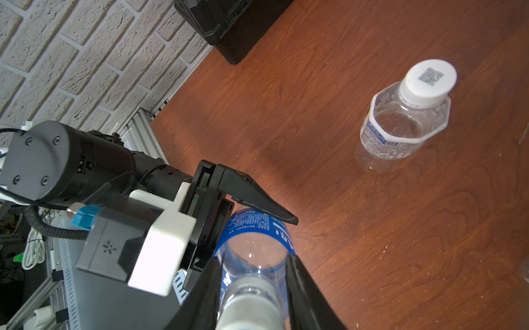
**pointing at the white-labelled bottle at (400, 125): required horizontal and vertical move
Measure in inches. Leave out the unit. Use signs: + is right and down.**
[+5.2, -1.6]

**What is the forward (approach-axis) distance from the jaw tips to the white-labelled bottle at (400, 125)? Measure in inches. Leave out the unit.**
4.1

